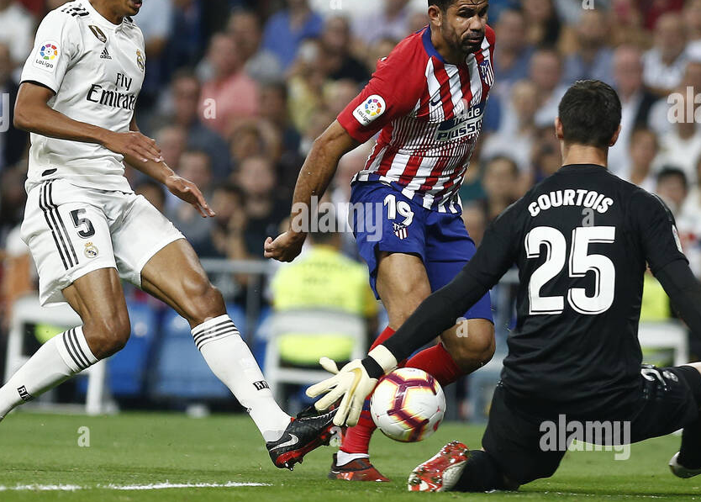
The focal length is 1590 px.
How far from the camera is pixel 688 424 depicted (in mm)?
6951

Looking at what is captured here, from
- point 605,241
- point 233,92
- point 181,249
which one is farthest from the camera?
point 233,92

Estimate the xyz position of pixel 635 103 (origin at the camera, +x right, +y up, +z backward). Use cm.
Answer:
(279, 144, -1557)

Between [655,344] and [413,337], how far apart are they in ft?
24.5

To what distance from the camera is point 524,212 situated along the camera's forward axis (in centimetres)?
665

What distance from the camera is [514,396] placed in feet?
22.2

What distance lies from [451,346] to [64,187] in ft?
6.83

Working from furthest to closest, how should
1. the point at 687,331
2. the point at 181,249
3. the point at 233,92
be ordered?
the point at 233,92, the point at 687,331, the point at 181,249

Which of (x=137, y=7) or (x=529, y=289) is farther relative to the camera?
(x=137, y=7)

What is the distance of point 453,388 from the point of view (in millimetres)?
14636

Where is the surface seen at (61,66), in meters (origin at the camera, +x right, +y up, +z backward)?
(-1.41, 0.90, -7.76)

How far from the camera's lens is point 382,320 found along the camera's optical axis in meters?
14.5

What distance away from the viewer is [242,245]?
15.2 m

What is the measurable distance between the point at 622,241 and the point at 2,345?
9.50 meters

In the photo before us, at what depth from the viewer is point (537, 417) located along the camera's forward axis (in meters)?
6.74

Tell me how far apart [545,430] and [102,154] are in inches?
109

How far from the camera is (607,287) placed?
6.54 metres

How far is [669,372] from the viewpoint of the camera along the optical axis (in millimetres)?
6857

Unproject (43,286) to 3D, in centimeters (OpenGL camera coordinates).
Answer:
(-154, -18, -796)

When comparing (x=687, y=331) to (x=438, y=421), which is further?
(x=687, y=331)

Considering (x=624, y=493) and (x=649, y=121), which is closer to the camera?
(x=624, y=493)

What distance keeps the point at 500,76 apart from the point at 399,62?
8.77 m

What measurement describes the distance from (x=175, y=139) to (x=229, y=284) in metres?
1.97
